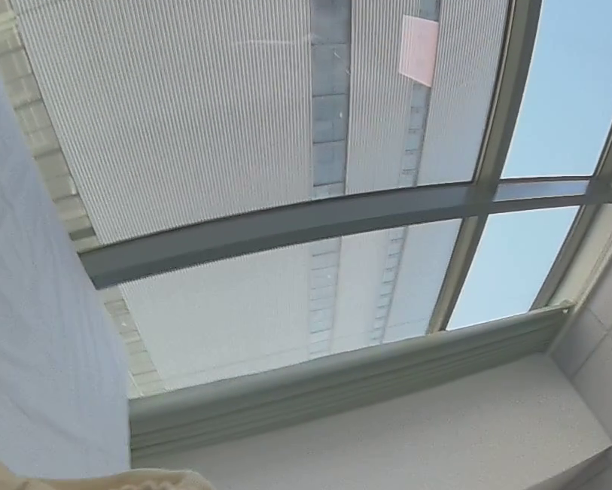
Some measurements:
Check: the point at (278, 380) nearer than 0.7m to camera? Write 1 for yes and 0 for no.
0

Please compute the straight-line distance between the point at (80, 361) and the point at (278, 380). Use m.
1.02m

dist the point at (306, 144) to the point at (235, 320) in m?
0.76m

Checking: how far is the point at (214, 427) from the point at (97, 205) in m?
1.19m

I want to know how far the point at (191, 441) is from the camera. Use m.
1.73m

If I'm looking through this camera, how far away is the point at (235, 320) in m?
1.61m

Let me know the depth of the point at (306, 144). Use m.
1.41m

